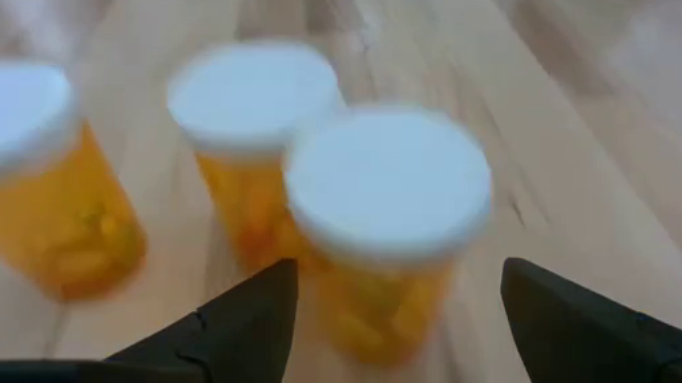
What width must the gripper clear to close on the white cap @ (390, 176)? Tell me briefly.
The white cap @ (390, 176): about 43 mm.
